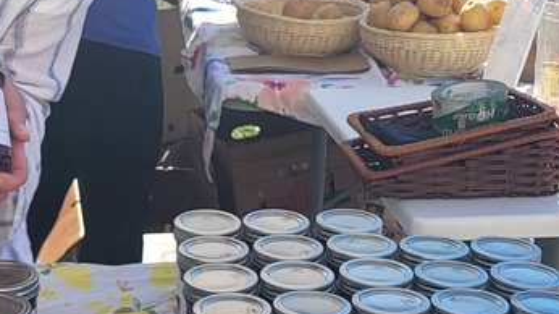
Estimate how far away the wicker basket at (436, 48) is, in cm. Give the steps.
Edge pixels: (360, 44), (491, 49)
Real size ≈ 26.4 cm
Size in pixels = √((491 - 360)² + (49 - 44)²) = 131 px
Focal length ≈ 1240 px
Distance = focal length × real size / size in pixels = 1240 × 26.4 / 131 = 249.9 cm
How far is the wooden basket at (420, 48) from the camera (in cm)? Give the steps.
Edge pixels: (361, 45), (490, 50)
Real size ≈ 26.2 cm
Size in pixels = √((490 - 361)² + (50 - 45)²) = 129 px
Distance = focal length × real size / size in pixels = 1240 × 26.2 / 129 = 251.8 cm
